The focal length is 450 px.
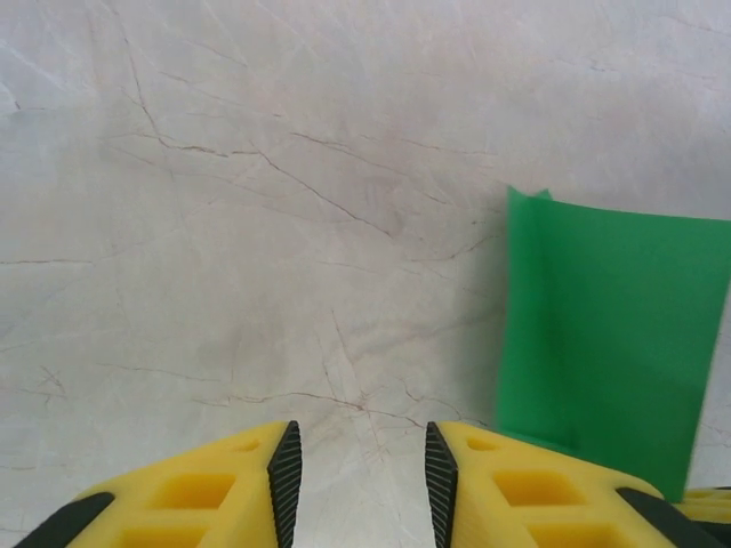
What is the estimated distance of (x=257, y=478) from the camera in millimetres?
66

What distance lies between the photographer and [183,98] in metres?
0.168

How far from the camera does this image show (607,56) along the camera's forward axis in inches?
8.83

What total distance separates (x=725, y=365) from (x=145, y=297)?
25.6 cm

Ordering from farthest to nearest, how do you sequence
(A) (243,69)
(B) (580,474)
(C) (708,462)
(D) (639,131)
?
(D) (639,131) > (C) (708,462) > (A) (243,69) > (B) (580,474)

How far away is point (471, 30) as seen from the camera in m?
0.206

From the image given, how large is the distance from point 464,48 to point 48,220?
18.3 centimetres

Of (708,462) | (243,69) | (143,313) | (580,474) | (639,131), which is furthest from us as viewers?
(639,131)

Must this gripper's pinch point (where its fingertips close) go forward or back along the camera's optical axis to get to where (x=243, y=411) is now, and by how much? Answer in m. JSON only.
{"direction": "forward", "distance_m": 0.062}

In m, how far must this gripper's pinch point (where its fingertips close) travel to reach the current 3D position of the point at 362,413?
0.074

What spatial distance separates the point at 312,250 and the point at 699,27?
251 mm

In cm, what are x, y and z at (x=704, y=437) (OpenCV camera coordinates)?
(15.6, 7.3, 20.1)

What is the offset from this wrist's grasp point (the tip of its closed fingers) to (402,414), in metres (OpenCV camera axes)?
(0.016, 0.017, 0.076)

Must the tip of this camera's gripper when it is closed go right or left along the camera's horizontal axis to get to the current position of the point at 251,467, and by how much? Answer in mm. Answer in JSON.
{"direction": "left", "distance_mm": 18}

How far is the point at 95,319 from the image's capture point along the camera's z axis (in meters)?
0.149

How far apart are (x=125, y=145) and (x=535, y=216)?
0.167 meters

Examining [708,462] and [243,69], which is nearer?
[243,69]

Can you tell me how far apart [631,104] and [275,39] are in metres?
0.176

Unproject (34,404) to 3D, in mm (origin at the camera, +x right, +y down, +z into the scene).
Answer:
(-103, 41, 140)

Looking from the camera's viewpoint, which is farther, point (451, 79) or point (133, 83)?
point (451, 79)

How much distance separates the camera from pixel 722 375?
209 millimetres

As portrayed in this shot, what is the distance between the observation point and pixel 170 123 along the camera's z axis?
0.543 ft

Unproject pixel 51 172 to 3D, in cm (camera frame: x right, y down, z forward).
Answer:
(-10.6, -3.5, 15.3)

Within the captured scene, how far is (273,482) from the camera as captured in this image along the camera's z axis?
6.9cm

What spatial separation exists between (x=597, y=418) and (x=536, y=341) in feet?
0.121

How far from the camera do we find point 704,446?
7.86 inches

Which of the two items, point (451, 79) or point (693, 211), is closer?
point (451, 79)
